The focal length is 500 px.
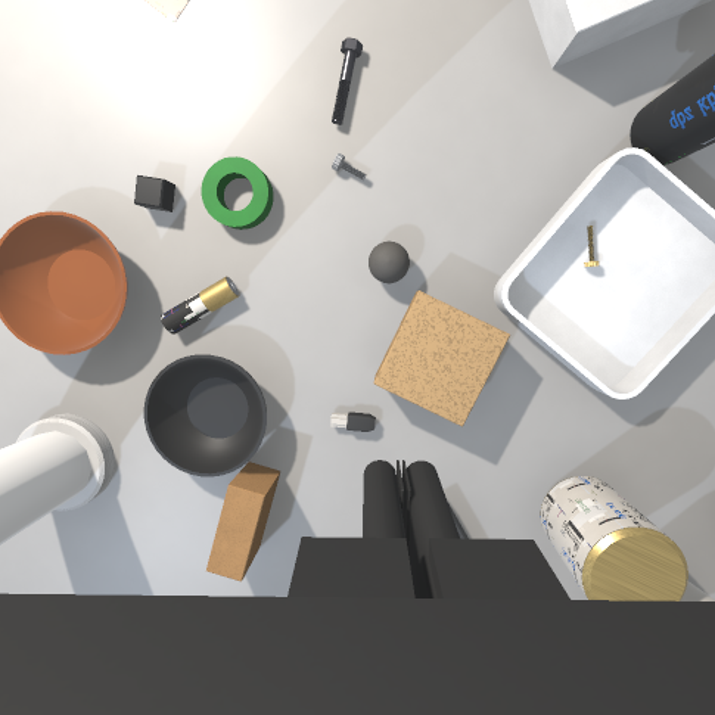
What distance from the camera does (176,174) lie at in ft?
1.47

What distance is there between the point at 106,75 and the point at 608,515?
0.56m

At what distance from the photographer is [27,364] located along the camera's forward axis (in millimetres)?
479

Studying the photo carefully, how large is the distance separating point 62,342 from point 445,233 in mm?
356

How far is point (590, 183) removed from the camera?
39.2cm

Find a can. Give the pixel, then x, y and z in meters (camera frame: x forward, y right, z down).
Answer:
[611,544], at (0.348, 0.179, 0.132)

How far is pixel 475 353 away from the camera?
39.8cm

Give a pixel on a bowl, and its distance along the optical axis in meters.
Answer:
(205, 414), 0.468 meters

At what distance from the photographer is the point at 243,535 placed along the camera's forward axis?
420mm

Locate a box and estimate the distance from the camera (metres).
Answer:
[440, 358], 0.401 metres

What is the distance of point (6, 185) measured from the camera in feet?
1.51

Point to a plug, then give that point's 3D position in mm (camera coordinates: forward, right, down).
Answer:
(354,422), at (449, -2, 59)

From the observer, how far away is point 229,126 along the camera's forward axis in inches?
17.27

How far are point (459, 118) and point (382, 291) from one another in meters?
0.16

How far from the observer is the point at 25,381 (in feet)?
1.58

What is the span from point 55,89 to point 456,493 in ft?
1.70

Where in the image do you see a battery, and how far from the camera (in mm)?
(199, 305), 439 mm

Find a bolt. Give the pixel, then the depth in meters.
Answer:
(345, 167), 0.427 meters

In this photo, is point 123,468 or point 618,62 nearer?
point 618,62

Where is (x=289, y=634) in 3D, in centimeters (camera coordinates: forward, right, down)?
(4.4, -0.6, 2.4)

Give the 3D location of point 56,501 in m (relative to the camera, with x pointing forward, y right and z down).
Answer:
(0.424, -0.253, 0.122)
